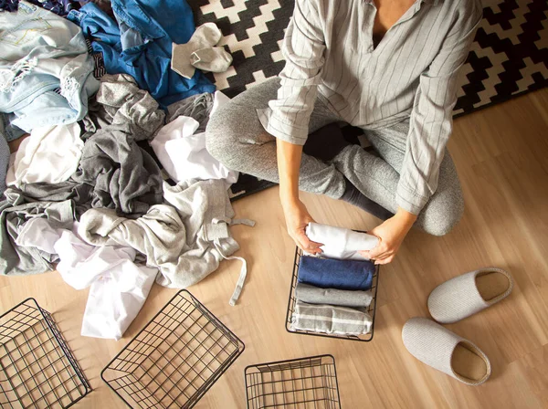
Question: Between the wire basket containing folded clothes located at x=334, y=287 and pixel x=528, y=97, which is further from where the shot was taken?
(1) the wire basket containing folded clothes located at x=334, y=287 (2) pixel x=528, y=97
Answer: 2

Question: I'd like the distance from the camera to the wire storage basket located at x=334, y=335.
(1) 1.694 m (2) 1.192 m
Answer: 1

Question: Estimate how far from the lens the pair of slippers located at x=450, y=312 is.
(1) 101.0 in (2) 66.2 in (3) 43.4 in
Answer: 2

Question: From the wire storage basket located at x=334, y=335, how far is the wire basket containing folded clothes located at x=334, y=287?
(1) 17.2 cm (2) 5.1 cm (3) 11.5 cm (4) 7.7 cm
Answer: 1

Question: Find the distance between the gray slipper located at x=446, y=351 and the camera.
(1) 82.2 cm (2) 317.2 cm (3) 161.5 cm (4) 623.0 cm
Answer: 3

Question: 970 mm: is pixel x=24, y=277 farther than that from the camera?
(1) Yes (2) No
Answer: 1

